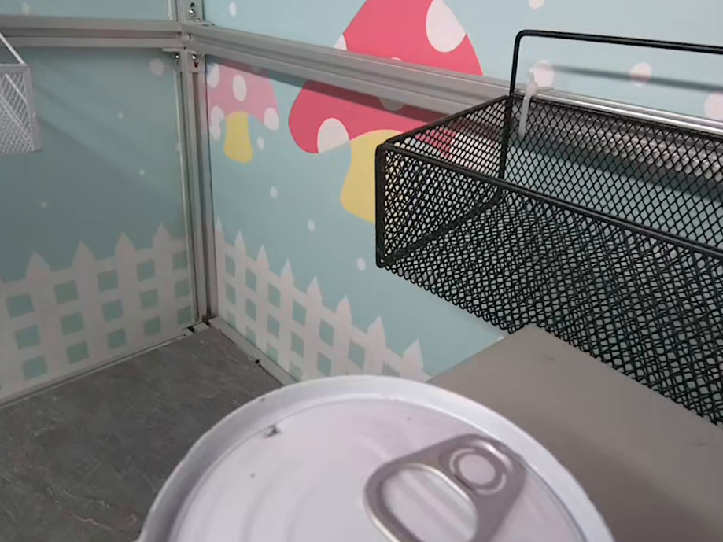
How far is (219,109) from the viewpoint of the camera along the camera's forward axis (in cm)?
78.7

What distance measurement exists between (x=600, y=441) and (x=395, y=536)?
0.146 metres

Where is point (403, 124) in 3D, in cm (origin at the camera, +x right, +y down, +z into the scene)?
(4.3, -14.1, 55.4)

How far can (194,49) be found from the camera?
2.466 feet

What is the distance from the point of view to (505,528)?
7.6 centimetres

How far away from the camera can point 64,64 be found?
678 millimetres

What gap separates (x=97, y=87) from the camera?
28.15 inches

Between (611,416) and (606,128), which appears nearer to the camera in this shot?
(611,416)

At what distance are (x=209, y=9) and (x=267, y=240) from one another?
0.304 m

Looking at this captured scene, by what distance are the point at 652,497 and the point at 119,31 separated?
29.57 inches

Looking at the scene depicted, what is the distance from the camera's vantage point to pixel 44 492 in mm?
571

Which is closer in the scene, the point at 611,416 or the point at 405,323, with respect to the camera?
the point at 611,416

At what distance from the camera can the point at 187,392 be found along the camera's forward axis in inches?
28.87

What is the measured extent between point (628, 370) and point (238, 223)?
2.179 ft

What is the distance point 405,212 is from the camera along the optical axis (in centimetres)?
33.0

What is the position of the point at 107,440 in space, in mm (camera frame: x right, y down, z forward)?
(-314, 197, 644)

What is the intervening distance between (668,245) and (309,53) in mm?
464

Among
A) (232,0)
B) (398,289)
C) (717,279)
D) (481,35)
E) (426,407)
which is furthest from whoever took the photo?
(232,0)

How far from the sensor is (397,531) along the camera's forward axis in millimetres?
73

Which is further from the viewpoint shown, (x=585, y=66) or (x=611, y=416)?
(x=585, y=66)

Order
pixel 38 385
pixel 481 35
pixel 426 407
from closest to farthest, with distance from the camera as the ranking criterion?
1. pixel 426 407
2. pixel 481 35
3. pixel 38 385

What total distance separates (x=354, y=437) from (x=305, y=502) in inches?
0.53

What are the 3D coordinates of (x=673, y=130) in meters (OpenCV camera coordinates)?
(0.197, -0.082, 0.338)
